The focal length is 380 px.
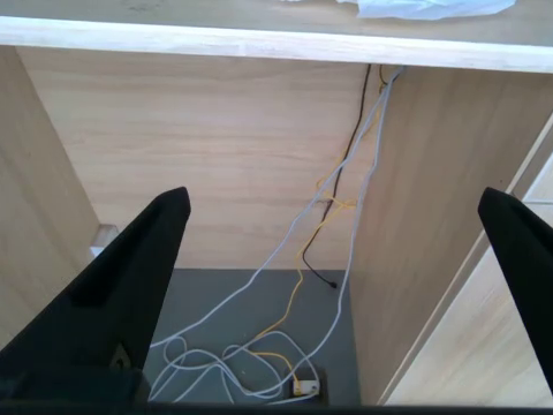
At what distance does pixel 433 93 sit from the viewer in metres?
0.55

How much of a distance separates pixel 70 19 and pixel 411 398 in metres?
0.79

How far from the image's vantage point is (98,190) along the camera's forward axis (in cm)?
101.8

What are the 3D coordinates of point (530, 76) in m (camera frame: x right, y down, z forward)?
(0.233, -0.120, 0.332)

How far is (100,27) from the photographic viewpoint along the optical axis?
278 mm

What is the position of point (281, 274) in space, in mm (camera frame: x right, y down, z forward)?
(18, 212, 1184)

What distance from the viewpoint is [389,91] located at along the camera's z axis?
741mm

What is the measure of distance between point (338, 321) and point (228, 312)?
321 mm

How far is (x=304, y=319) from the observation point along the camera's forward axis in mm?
1100

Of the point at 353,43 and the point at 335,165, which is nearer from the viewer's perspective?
the point at 353,43

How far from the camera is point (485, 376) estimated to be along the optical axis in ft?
2.10

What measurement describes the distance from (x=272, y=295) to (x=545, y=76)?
3.109ft

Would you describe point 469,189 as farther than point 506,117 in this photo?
Yes

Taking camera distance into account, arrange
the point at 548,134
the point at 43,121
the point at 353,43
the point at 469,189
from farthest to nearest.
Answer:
the point at 43,121 > the point at 469,189 > the point at 548,134 > the point at 353,43

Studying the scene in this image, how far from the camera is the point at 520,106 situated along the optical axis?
1.137ft

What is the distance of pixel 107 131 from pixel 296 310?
0.68 m

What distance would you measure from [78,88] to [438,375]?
88.7 cm

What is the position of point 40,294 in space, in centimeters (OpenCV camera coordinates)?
(-50.6, 18.9, 86.0)

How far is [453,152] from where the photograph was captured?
484mm

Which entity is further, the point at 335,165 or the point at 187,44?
the point at 335,165

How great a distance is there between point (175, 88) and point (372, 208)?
50.5 centimetres

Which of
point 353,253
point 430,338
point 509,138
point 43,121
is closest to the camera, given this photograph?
point 509,138

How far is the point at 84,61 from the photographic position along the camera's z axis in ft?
2.54
